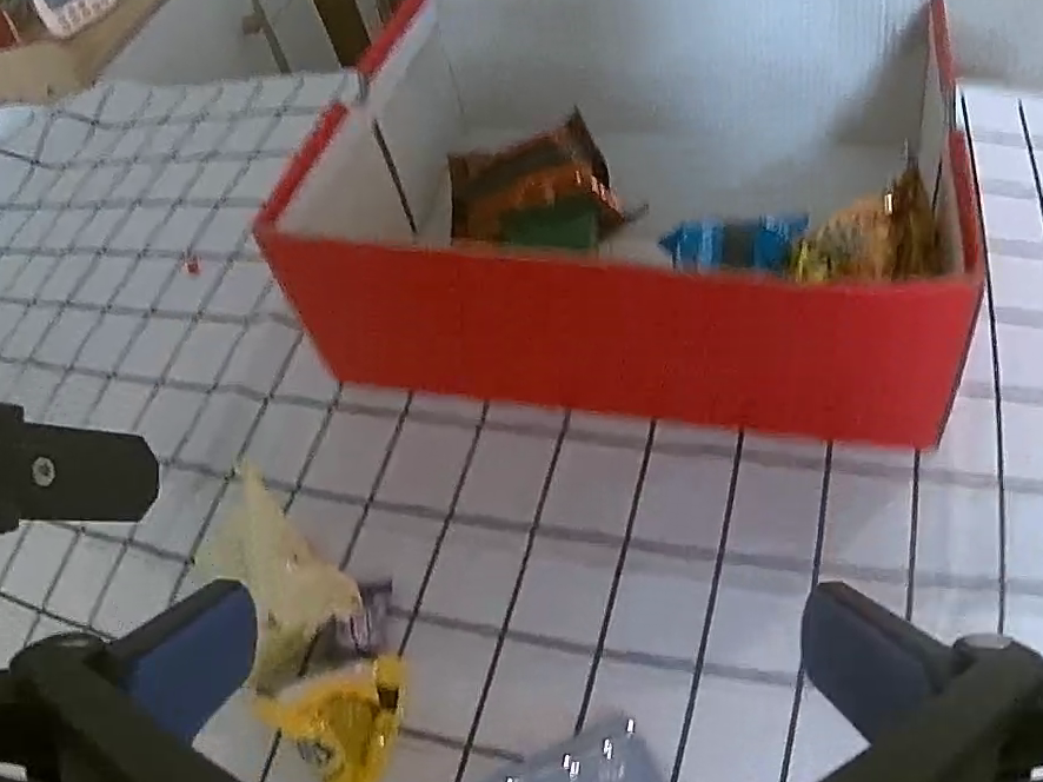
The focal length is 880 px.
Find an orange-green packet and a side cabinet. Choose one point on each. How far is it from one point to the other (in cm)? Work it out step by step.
Orange-green packet: pixel (535, 172), depth ~ 41.2 cm
Side cabinet: pixel (105, 42), depth ~ 69.8 cm
Difference across the image ~ 45.0 cm
Depth difference = 69.8 - 41.2 = 28.6 cm
Total distance = sqrt(difference across the image**2 + depth difference**2) = sqrt(45.0**2 + 28.6**2) = 53.3 cm
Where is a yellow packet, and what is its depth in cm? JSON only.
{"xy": [346, 722], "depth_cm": 29.3}
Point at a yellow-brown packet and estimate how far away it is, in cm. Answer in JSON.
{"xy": [876, 231], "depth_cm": 32.4}
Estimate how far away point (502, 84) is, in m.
0.492
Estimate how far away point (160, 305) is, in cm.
48.7
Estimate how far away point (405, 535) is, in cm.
36.6
